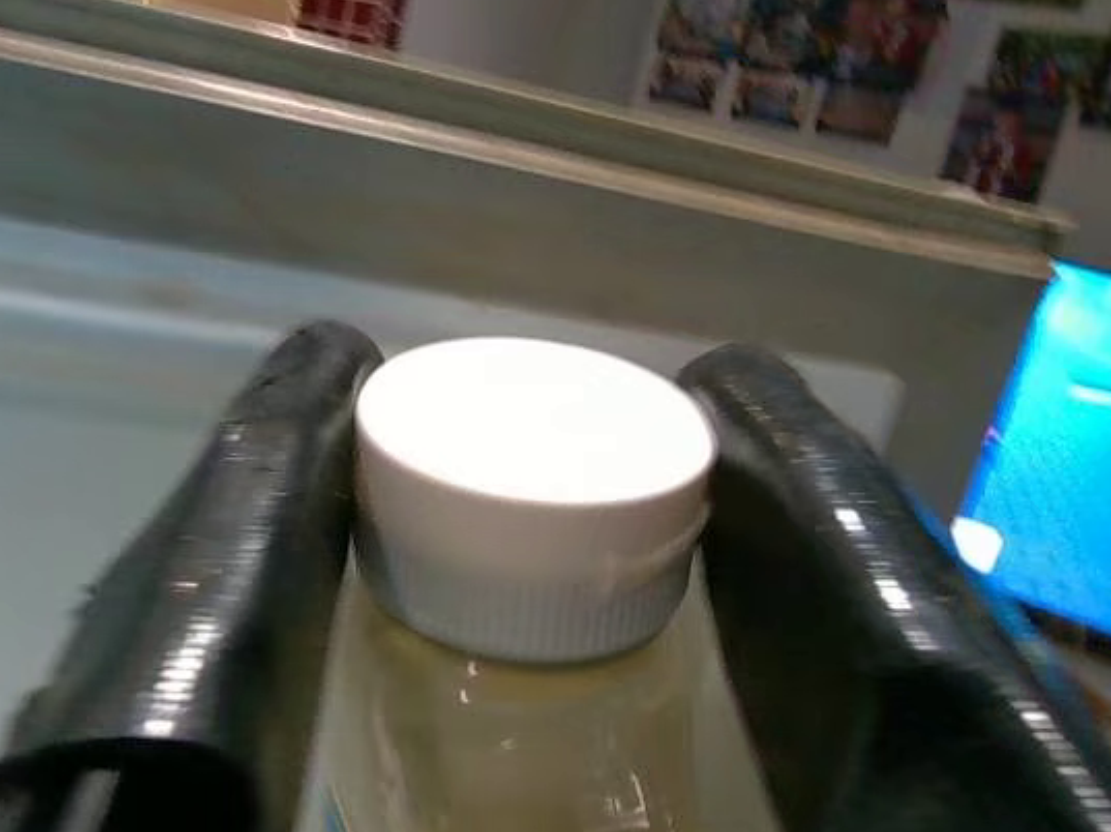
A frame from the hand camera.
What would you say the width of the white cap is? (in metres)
Approx. 0.031 m.

